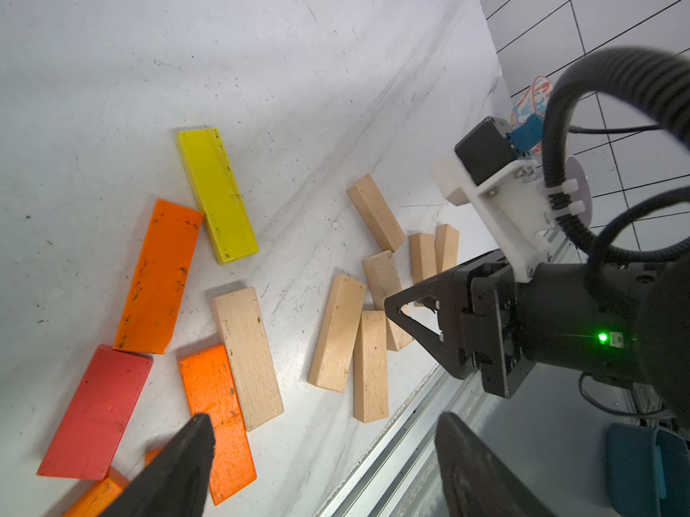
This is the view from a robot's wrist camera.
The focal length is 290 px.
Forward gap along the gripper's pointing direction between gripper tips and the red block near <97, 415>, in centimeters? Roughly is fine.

4 centimeters

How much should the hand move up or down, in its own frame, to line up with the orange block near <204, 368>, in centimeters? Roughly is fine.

Down 5 centimeters

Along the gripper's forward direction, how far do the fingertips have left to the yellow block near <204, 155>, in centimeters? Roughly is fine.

15 centimeters

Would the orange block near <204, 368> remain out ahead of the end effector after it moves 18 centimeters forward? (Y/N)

N

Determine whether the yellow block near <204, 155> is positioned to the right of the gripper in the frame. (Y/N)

N

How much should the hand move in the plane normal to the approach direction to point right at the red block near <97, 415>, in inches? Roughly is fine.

Left 5 inches; down 2 inches

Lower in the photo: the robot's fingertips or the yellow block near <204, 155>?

The robot's fingertips

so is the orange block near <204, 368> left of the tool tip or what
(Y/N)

Y

